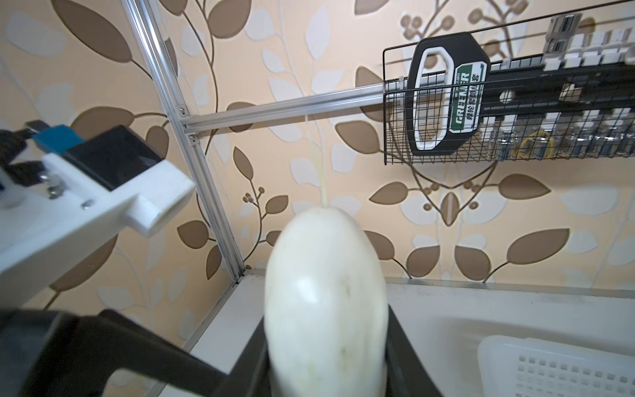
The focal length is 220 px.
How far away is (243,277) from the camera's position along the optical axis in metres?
0.66

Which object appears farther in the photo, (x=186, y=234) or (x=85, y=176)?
(x=186, y=234)

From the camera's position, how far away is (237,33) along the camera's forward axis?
450mm

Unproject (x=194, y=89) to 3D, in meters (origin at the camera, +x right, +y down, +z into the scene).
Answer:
(-0.309, -0.227, 0.522)

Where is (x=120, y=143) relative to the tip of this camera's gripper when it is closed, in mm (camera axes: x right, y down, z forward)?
(-99, -73, 14)

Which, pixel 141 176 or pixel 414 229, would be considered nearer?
pixel 141 176

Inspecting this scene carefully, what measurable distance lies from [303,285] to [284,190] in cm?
50.6

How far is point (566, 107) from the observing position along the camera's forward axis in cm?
24.0

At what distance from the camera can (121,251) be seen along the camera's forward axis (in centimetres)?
42.8

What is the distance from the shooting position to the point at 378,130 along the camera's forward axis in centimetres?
45.2

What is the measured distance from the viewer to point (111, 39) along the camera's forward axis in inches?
16.84

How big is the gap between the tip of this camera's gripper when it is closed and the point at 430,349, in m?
0.42

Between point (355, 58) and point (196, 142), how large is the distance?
16.79 inches

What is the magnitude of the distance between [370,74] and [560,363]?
47.9cm

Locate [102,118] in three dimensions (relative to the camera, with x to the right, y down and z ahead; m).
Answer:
(-0.409, -0.128, 0.407)

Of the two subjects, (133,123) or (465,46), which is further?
(133,123)

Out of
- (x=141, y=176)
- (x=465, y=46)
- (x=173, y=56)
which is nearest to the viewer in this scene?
(x=141, y=176)

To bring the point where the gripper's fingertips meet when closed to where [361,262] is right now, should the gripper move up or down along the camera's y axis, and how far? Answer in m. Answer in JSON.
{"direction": "up", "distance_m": 0.029}

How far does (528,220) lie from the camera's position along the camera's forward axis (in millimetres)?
449

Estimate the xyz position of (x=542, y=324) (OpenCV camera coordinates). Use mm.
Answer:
(396, 225, 407)

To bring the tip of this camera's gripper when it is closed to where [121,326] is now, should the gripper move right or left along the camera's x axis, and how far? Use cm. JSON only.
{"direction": "left", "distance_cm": 7.7}

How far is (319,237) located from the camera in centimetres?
7.6

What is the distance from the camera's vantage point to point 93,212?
3.61 inches

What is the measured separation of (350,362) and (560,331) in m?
0.55

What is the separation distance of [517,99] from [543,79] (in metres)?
0.03

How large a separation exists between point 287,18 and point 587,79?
435 mm

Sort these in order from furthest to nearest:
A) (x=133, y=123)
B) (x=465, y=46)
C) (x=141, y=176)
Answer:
(x=133, y=123)
(x=465, y=46)
(x=141, y=176)
